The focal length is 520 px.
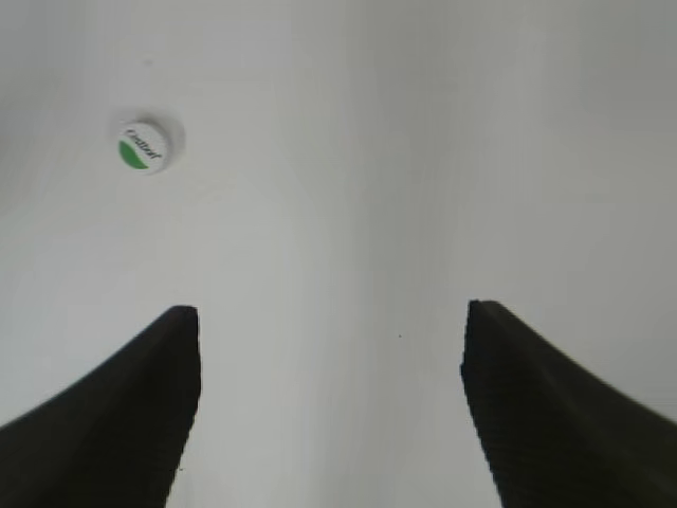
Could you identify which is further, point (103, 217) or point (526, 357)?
point (103, 217)

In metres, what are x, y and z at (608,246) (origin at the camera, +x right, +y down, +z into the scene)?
(0.169, 0.007, 0.330)

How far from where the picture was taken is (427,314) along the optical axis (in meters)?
0.336

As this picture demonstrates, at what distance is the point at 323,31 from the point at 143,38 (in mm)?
102

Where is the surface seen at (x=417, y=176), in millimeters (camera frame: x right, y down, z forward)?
(47, -36, 318)

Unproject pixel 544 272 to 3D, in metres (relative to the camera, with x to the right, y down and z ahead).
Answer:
(0.129, 0.024, 0.332)

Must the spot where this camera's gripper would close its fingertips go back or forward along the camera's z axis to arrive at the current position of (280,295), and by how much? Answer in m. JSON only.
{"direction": "forward", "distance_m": 0.209}

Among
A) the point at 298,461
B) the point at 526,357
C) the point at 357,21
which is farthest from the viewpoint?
the point at 298,461

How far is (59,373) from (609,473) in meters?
0.352

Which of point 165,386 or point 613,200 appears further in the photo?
point 613,200

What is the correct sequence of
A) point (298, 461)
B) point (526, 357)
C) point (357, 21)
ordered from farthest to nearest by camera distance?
point (298, 461), point (357, 21), point (526, 357)

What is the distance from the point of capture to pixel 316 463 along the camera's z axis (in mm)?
354

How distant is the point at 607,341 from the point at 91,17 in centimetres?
37.1

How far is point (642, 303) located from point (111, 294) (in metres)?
0.339

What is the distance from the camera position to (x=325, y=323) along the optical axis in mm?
335

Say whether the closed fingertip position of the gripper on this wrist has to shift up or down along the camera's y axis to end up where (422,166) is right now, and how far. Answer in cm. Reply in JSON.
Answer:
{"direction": "up", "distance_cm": 6.7}

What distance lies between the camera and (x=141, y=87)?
303 mm

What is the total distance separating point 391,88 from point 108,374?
0.836 feet

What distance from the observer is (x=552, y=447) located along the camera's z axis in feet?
0.260

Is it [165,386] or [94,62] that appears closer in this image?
[165,386]

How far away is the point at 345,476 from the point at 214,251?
0.584 ft

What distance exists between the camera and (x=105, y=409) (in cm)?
7.7

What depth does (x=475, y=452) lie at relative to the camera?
13.98 inches

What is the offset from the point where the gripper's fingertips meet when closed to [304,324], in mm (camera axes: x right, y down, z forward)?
(-23, 32, 214)

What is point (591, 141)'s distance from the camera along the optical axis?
1.039ft

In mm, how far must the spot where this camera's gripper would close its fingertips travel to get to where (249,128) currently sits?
215

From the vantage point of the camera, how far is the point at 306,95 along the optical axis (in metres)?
0.306
